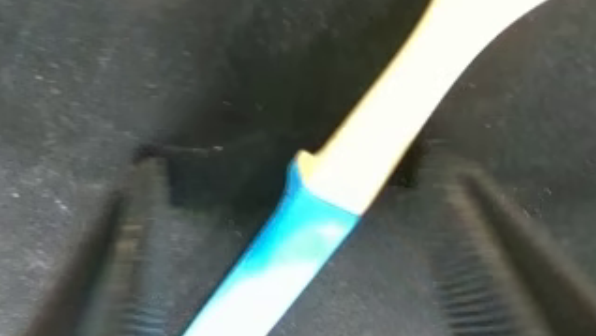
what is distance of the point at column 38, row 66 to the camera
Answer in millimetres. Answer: About 104 millimetres from the camera.
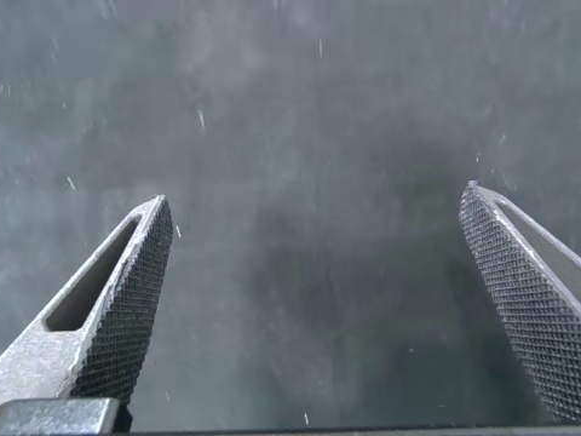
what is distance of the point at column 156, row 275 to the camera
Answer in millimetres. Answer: About 110 millimetres from the camera.
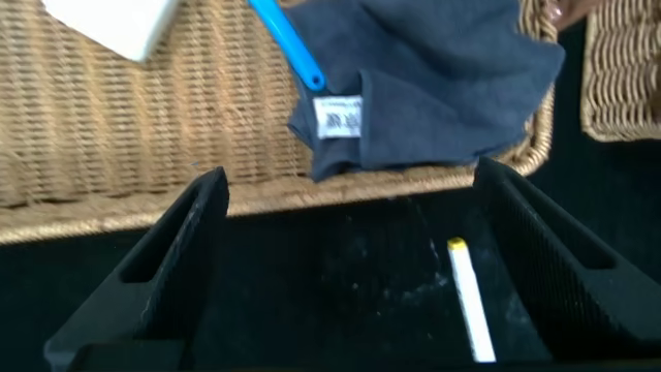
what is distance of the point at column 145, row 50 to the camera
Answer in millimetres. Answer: About 204 millimetres from the camera.
